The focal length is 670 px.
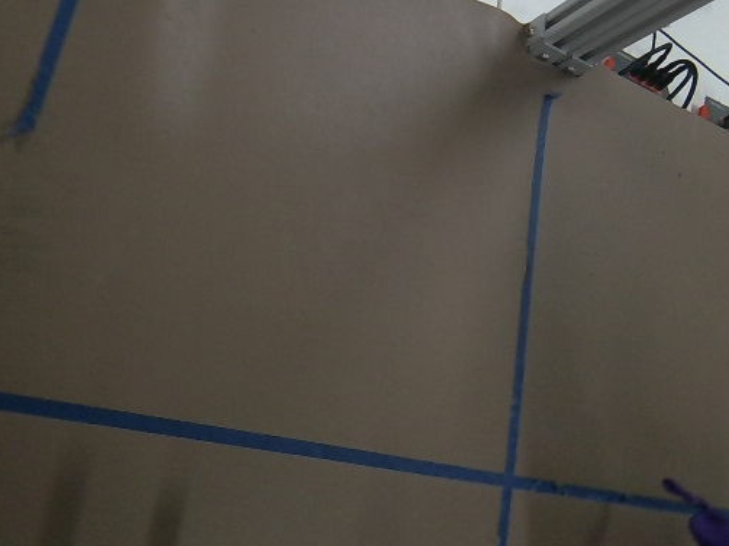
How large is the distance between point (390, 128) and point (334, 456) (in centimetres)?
25.2

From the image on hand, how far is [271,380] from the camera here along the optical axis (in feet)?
1.491

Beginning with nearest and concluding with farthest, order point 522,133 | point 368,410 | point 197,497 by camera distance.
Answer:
1. point 197,497
2. point 368,410
3. point 522,133

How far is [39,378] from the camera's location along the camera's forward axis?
15.30 inches

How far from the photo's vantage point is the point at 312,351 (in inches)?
18.54

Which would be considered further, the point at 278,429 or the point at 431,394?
the point at 431,394

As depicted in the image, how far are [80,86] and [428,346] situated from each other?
0.302 metres

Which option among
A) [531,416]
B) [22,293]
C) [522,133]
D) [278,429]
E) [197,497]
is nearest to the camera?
[22,293]

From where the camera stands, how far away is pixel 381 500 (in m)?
0.480

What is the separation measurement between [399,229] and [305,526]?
22.2cm

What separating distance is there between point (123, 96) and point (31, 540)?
0.886ft

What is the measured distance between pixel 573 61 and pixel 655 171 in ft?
0.496

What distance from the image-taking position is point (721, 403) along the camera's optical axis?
2.190 feet

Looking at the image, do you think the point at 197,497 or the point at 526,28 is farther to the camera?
the point at 526,28

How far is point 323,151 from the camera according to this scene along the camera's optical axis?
49.8 centimetres

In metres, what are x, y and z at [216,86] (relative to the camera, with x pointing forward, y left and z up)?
(0.466, 0.103, 0.130)

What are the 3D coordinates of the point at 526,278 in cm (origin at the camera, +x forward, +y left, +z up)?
(57.3, -13.8, -0.5)

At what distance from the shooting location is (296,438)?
457mm

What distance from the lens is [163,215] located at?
43.5cm

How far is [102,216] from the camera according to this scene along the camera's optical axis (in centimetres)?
41.7

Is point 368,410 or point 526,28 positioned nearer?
point 368,410

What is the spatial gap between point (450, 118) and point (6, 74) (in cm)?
32.8

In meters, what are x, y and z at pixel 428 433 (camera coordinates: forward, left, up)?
(0.505, -0.047, -0.119)
